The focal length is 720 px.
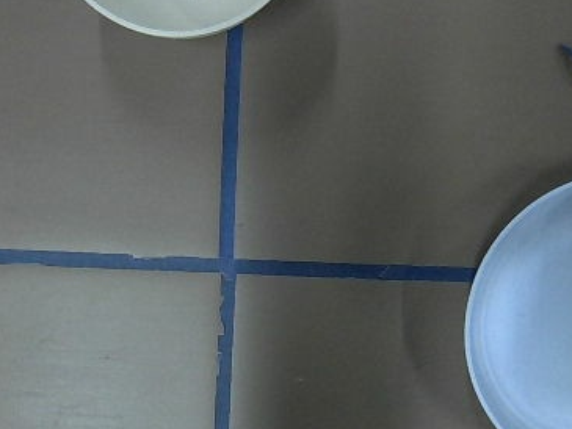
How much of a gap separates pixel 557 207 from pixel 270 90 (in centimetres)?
19.8

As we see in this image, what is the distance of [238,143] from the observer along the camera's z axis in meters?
0.478

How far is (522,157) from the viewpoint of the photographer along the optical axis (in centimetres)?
48.8

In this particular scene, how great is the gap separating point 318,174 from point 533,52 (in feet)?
0.523

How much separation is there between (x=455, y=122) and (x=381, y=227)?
83 mm

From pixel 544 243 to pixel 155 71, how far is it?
0.912 feet

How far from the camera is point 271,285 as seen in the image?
1.572 feet

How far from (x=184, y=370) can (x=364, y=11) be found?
26.3 cm

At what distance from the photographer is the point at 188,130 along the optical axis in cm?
47.6

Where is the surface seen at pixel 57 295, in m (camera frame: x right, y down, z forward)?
(-0.152, 0.053, 0.472)

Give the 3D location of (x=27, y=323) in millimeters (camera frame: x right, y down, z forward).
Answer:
(-172, 72, 471)

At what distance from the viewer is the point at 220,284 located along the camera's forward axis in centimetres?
47.7

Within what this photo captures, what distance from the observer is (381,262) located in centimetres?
48.4

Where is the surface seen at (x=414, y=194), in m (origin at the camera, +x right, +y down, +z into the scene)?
(0.084, -0.013, 0.485)

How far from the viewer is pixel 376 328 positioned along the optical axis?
483mm

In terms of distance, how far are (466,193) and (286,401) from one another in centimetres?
18.3

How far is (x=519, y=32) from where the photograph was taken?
1.598ft

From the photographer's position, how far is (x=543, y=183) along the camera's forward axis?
1.606 ft
